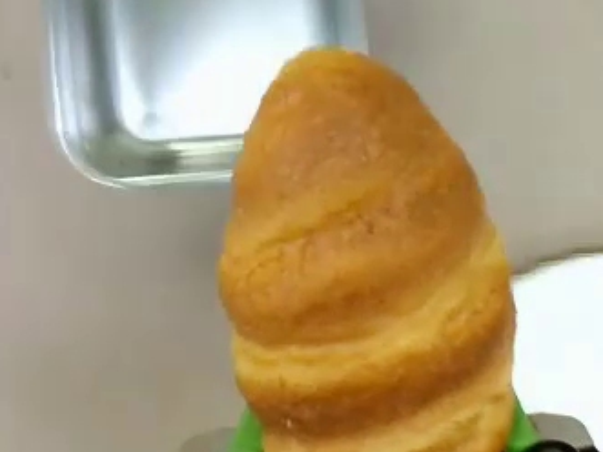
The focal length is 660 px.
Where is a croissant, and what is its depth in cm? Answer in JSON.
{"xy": [365, 270], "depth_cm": 9.6}
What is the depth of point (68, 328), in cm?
33.2
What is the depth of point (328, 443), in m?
0.101
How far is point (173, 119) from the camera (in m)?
0.314
